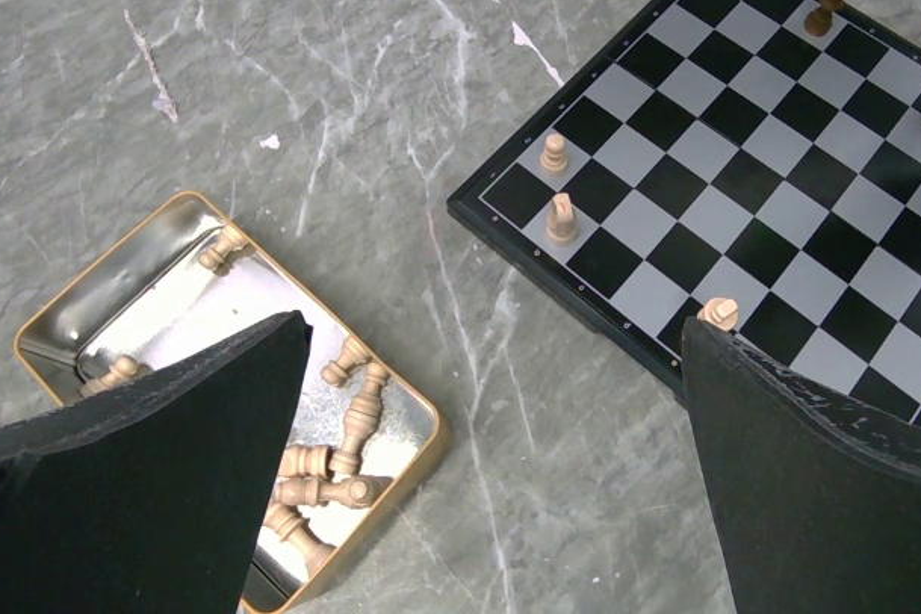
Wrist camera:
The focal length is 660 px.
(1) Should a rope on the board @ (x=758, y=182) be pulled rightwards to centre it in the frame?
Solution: no
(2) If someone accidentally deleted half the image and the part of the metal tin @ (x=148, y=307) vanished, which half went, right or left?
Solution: left
